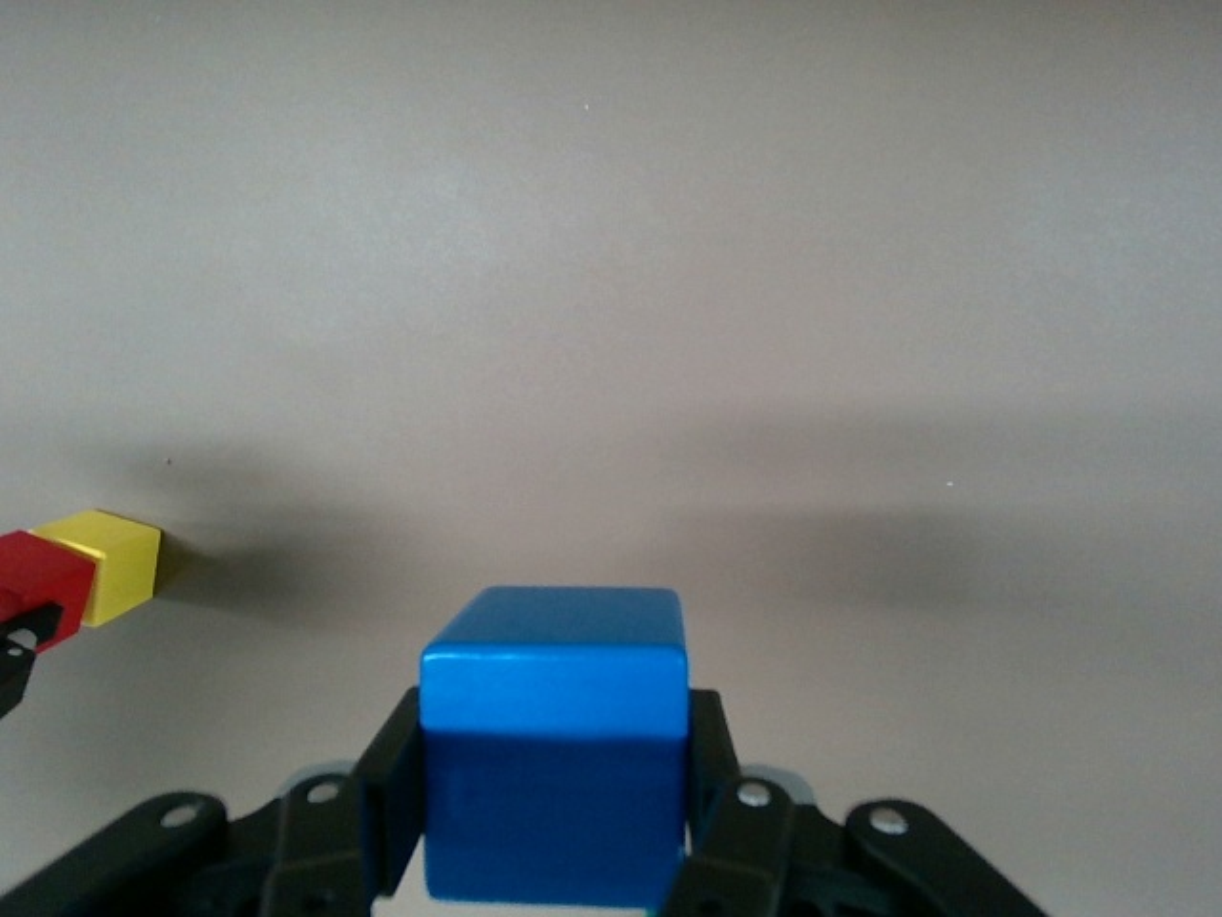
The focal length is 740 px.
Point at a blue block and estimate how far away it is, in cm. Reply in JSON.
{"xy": [552, 738], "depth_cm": 13.4}
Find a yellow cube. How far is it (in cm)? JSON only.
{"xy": [109, 560], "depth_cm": 42.6}
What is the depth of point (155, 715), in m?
0.496
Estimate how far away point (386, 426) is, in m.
0.441
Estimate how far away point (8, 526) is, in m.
0.476
